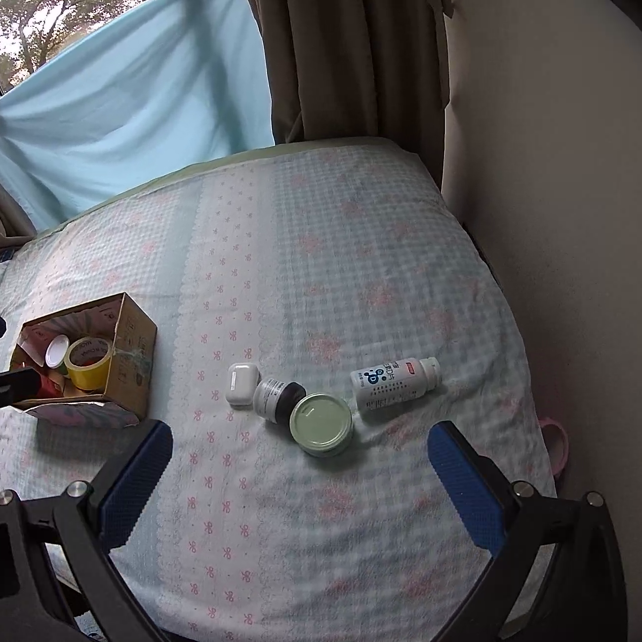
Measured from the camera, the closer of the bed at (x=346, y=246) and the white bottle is the white bottle.
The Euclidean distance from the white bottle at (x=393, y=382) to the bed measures 26 cm.
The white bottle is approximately 5 cm in width.
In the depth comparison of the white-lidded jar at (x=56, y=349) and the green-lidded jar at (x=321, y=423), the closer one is the green-lidded jar.
